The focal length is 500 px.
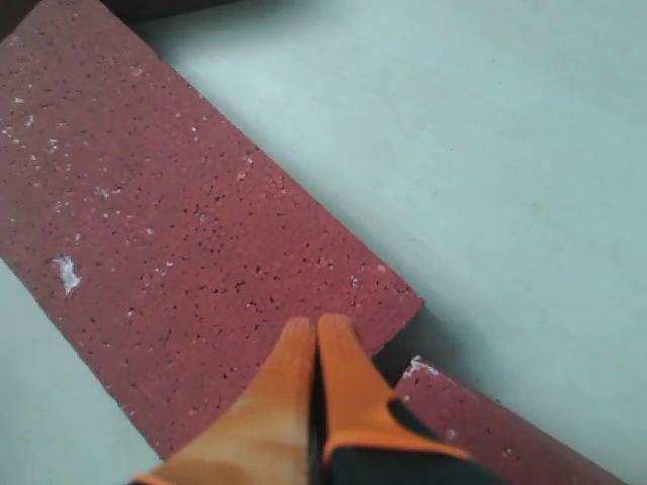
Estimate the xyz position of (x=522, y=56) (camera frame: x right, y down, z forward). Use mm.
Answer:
(101, -84, 254)

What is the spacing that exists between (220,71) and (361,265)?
15.3 cm

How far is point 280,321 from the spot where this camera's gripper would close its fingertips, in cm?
8.4

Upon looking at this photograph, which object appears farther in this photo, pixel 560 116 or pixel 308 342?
pixel 560 116

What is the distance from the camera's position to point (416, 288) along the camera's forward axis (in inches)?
9.54

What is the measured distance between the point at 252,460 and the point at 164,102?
0.20m

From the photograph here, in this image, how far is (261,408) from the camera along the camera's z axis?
0.08m

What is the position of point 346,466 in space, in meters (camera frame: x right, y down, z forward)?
(0.003, 0.030, 0.062)

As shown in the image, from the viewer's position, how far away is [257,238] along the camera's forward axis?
0.692ft

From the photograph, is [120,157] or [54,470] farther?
[54,470]

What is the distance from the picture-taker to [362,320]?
196 mm

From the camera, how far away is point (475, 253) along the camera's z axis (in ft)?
0.79

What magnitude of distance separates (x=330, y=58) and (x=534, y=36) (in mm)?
105

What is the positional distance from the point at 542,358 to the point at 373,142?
13.0 cm

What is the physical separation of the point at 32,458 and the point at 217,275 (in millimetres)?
156

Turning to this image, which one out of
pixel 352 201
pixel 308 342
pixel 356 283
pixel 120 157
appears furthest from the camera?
pixel 352 201

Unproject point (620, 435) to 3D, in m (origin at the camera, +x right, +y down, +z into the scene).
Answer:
(0.127, 0.092, 0.215)

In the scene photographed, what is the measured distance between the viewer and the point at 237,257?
0.691 feet

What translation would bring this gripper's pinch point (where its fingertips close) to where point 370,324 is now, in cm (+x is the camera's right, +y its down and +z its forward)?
(2.0, 0.9, 7.5)

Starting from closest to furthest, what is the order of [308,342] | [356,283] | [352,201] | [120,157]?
[308,342]
[356,283]
[120,157]
[352,201]

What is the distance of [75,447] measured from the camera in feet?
0.85

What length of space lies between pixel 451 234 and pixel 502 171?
0.132ft

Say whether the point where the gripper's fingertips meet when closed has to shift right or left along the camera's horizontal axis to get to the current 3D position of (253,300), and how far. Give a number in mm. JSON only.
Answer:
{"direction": "left", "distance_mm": 28}

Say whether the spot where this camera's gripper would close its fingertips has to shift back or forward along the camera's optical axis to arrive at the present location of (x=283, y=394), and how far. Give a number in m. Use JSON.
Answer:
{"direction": "back", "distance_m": 0.039}

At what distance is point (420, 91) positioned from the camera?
0.26 m

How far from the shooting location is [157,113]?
23.2cm
